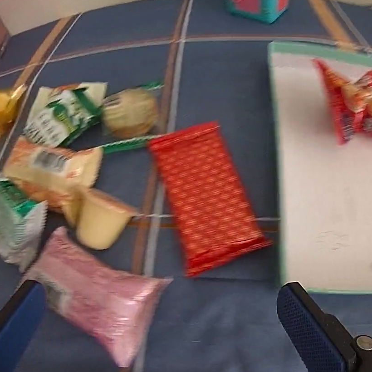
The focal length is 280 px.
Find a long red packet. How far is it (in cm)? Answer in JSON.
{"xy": [207, 199], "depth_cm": 20.0}
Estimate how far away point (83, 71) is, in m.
0.315
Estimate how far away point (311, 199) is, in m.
0.188
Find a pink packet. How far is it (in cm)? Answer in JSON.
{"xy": [100, 294], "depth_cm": 16.3}
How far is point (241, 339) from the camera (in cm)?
16.2
